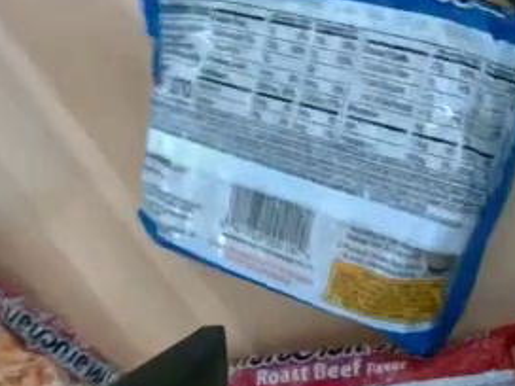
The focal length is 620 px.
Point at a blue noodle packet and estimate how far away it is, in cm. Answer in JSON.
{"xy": [337, 129], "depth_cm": 18.5}
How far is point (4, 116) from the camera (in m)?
0.264
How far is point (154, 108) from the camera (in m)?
0.211
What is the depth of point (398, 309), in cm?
18.4
